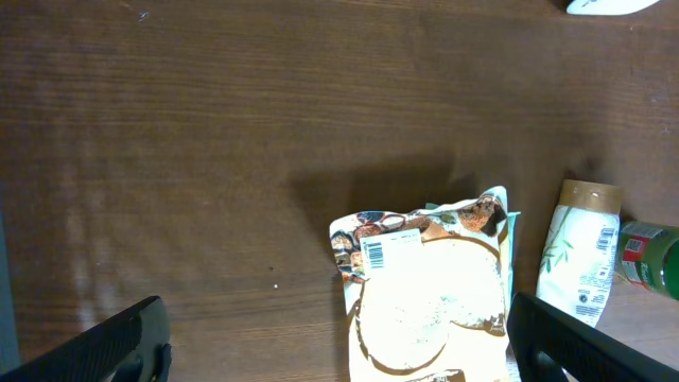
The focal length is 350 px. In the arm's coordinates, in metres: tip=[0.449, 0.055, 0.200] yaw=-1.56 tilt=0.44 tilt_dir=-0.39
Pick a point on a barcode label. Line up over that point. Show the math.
Barcode label: at (607, 233)
Spot straight below the gripper: (294, 218)
Gap right in the picture ≈ 0.279 m
Gap up in the picture ≈ -0.012 m
Picture right, in the arm's axes = (cos(yaw), sin(yaw)) = (cos(-1.56), sin(-1.56)) = (0.011, -1.000)
Picture up, in the arm's axes = (-sin(yaw), cos(yaw)) = (1.000, 0.011)
Move = gap right × picture right + gap up × picture up = 0.279 × (0.011, -1.000) + (-0.012) × (1.000, 0.011) = (-0.009, -0.279) m
Target = tip + move = (0.449, 0.055) + (-0.009, -0.279) = (0.440, -0.224) m
Distance to move = √((-0.009)² + (-0.279)²) = 0.279 m
Already lined up (within 0.02 m)? 0.279 ≥ 0.02, so no
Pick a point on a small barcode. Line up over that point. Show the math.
Small barcode: at (373, 248)
Spot straight below the gripper: (294, 218)
Gap right in the picture ≈ 0.062 m
Gap up in the picture ≈ -0.021 m
Picture right, in the arm's axes = (cos(yaw), sin(yaw)) = (cos(-1.56), sin(-1.56)) = (0.011, -1.000)
Picture up, in the arm's axes = (-sin(yaw), cos(yaw)) = (1.000, 0.011)
Move = gap right × picture right + gap up × picture up = 0.062 × (0.011, -1.000) + (-0.021) × (1.000, 0.011) = (-0.020, -0.062) m
Target = tip + move = (0.449, 0.055) + (-0.020, -0.062) = (0.429, -0.007) m
Distance to move = √((-0.020)² + (-0.062)²) = 0.065 m
Already lined up (within 0.02 m)? 0.065 ≥ 0.02, so no
